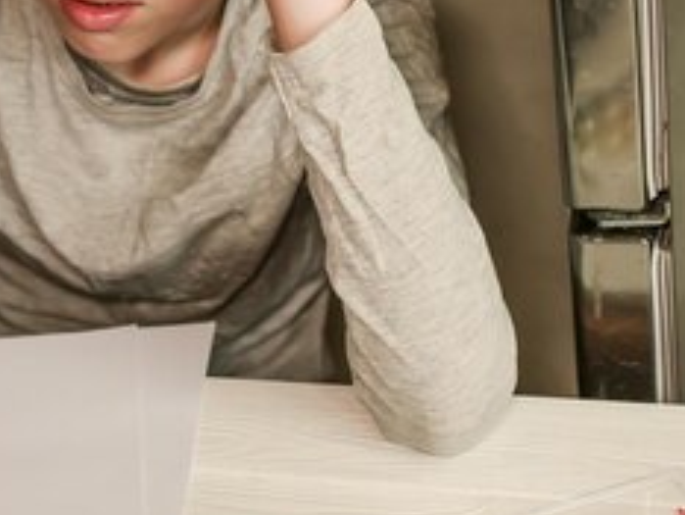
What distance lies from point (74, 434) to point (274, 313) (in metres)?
0.42

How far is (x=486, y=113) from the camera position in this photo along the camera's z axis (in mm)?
1137

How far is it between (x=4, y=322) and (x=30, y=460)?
48 cm

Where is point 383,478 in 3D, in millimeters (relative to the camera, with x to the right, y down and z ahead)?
(23, 128, 726)

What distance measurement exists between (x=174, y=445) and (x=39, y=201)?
0.40 meters

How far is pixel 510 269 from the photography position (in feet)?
3.99

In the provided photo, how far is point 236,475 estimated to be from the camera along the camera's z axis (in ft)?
2.40

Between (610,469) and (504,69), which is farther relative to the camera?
(504,69)

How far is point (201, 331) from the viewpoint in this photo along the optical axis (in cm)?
90

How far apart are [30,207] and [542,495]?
576 millimetres

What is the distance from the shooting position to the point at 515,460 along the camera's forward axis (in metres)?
0.74

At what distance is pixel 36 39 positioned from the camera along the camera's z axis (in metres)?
1.07

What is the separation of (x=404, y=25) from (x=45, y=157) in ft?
1.09

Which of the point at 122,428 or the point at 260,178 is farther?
the point at 260,178

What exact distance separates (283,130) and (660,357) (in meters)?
0.38

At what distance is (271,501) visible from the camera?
0.71 metres

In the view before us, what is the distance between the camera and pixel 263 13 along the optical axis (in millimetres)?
1039

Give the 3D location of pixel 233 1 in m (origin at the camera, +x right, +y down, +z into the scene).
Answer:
(-0.09, -0.21, 1.03)

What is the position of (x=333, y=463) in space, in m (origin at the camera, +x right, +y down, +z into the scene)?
(-0.01, 0.12, 0.75)

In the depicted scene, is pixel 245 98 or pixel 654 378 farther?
pixel 245 98

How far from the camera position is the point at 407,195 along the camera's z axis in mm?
771
